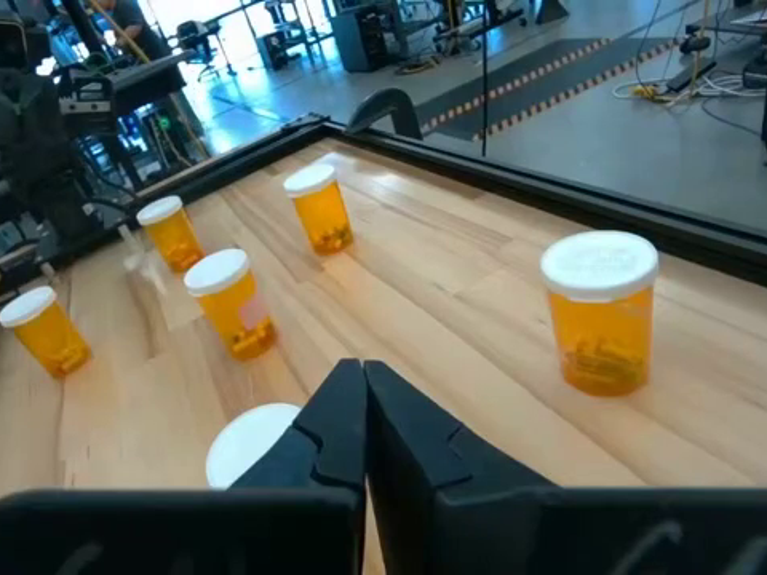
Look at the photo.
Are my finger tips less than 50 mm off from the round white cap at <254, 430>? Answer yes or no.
No.
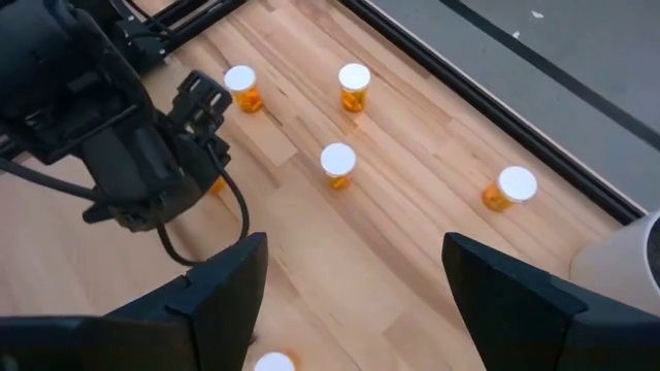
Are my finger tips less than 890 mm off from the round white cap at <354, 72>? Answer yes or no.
Yes.
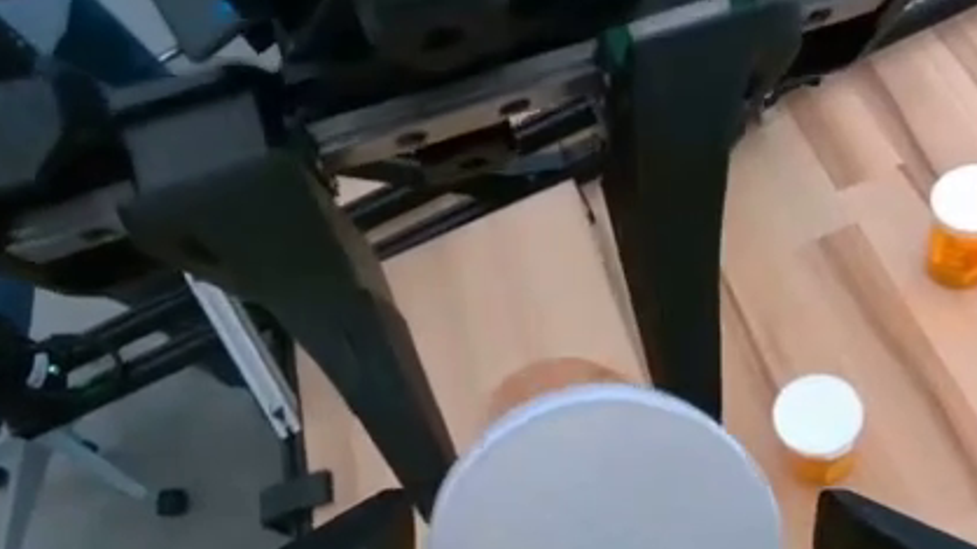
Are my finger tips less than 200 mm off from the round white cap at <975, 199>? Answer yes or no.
No.
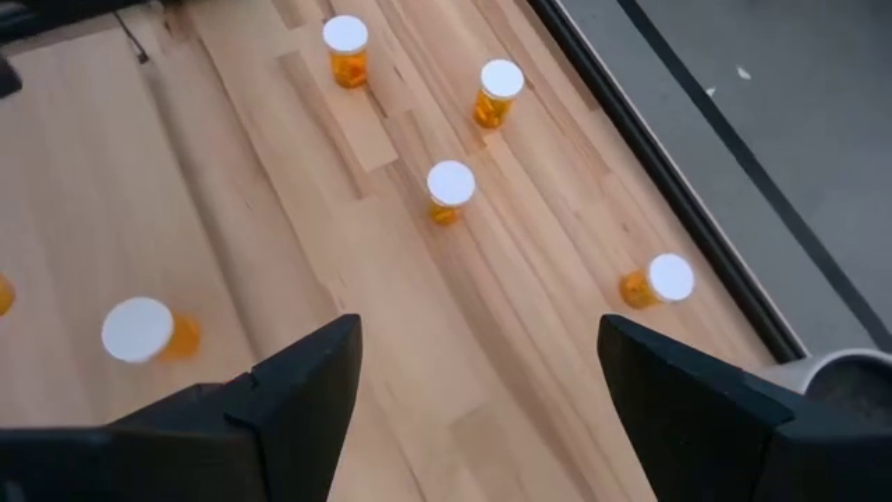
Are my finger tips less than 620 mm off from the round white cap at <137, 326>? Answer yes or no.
Yes.
